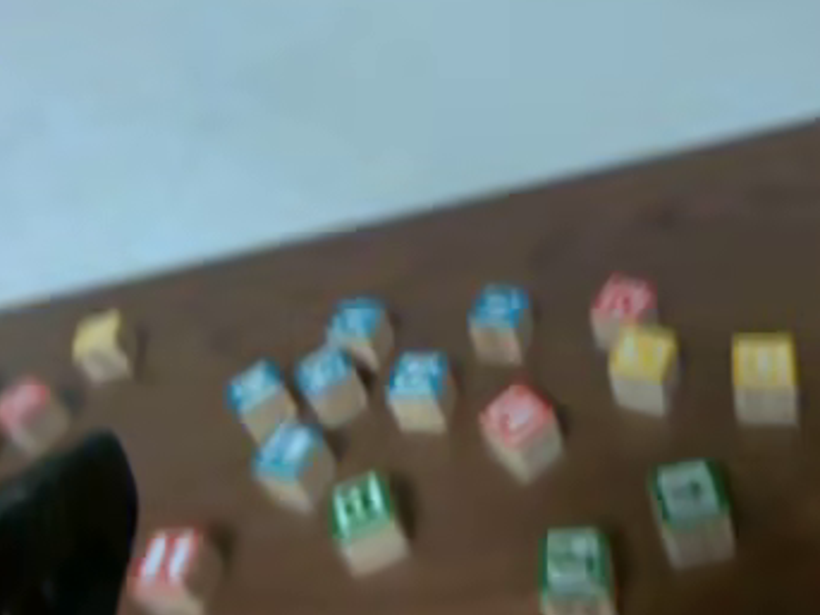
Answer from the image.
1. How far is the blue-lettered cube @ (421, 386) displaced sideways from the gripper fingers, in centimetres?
Left 4.7 centimetres
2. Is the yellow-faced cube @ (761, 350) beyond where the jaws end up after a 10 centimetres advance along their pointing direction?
Yes
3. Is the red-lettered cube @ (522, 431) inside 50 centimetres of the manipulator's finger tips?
Yes
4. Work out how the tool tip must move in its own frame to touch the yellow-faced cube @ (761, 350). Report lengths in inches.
Right 5.3 inches, then down 6.7 inches, then forward 10.5 inches
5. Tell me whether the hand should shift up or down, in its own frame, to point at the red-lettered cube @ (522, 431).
Down
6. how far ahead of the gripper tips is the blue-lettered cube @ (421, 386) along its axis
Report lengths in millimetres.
285 millimetres
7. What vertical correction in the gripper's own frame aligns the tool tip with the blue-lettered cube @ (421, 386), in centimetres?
Down 20.9 centimetres
